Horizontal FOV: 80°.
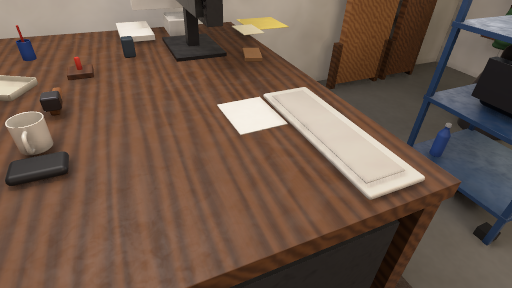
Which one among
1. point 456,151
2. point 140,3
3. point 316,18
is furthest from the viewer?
point 316,18

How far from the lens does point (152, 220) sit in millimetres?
706

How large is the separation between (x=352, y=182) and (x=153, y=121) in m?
0.675

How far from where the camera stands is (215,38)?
6.053ft

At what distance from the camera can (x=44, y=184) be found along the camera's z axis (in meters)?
0.787

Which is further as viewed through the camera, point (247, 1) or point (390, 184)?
point (247, 1)

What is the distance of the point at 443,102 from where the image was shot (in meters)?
1.678

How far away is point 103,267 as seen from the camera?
606 mm

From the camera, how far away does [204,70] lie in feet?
4.715

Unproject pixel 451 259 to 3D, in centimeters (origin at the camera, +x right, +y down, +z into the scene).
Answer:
(97.5, 57.6, 153.8)

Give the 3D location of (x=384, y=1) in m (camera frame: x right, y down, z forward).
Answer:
(1.170, -1.298, 2.807)

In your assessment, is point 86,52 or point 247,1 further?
point 247,1

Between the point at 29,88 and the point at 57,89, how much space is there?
0.486 feet

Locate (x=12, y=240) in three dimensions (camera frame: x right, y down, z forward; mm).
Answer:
(-512, 203, 648)

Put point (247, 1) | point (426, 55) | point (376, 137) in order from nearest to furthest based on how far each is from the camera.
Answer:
point (376, 137) < point (247, 1) < point (426, 55)

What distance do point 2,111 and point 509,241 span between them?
238.8 centimetres

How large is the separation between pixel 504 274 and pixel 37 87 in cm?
224.8

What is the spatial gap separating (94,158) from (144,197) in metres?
0.237

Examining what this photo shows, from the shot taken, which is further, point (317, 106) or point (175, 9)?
point (175, 9)

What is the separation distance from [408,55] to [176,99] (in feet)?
9.851

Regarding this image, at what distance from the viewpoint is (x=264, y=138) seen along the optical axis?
996 mm

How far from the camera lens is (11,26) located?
6.420 feet

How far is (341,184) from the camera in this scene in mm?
831
